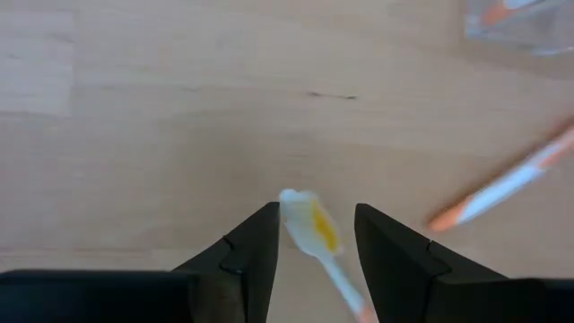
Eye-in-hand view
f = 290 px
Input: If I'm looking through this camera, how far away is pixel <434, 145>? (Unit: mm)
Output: 140 mm
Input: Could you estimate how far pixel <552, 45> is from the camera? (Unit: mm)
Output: 153 mm
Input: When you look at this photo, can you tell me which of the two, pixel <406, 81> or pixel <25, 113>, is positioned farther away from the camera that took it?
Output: pixel <406, 81>
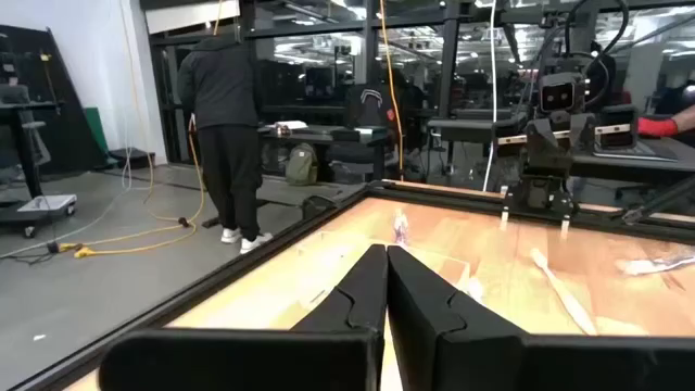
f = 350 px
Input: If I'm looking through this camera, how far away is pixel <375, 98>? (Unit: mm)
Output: 3468 mm
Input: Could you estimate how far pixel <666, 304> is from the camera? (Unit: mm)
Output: 434 mm
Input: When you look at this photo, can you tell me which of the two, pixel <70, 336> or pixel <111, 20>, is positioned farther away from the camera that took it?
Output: pixel <111, 20>
